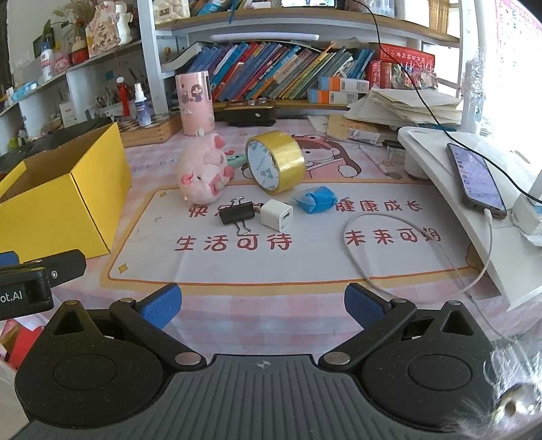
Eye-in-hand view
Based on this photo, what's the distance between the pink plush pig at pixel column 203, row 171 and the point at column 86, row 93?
0.882 m.
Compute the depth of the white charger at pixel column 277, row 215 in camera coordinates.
0.284 m.
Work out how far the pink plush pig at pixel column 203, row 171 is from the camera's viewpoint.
0.321 m.
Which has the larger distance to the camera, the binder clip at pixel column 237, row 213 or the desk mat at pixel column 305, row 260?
The binder clip.
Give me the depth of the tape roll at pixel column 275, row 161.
0.306 m.
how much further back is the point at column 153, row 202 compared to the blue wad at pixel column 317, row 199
0.054 m.
